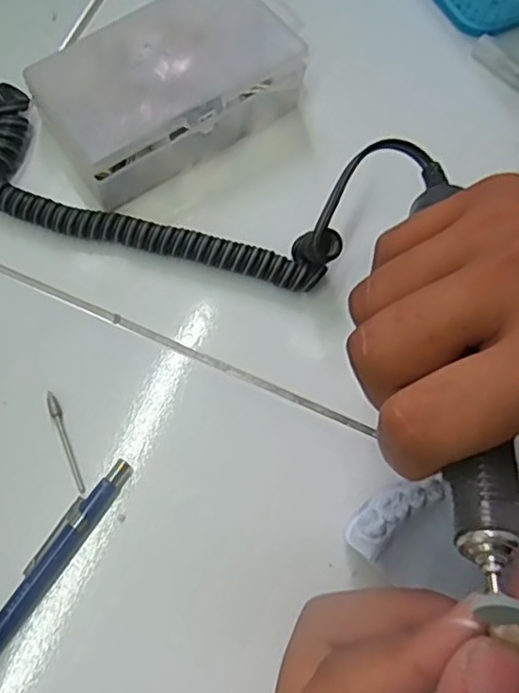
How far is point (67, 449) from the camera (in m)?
0.262
